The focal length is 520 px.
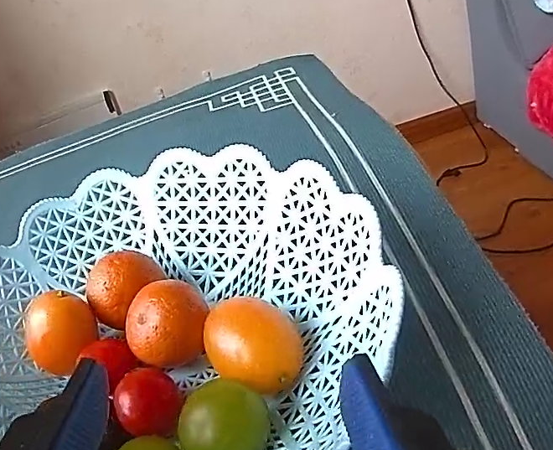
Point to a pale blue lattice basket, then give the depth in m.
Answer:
[229,202], 0.261 m

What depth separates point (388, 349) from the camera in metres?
0.148

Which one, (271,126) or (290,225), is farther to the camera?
(271,126)

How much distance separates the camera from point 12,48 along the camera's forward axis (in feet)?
3.949

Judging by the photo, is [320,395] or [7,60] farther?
[7,60]

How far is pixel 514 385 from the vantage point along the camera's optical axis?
18.8cm

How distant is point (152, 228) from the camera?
271 mm

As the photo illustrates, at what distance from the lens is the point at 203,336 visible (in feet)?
0.689

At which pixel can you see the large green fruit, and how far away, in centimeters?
(222,426), 16.6 centimeters

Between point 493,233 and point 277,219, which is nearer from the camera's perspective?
point 277,219

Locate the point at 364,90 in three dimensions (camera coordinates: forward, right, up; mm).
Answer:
(1547, 276, 416)

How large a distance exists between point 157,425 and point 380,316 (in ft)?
0.305

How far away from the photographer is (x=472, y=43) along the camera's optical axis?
150.8cm

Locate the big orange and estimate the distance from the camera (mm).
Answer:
(59, 332), 213 mm

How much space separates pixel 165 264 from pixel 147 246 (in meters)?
0.014

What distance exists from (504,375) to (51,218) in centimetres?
23.6

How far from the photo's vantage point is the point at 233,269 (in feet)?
0.841

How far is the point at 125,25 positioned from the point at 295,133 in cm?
108.9

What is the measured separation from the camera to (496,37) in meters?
1.375

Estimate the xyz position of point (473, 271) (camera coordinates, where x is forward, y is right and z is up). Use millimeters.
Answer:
(239, 97, -22)
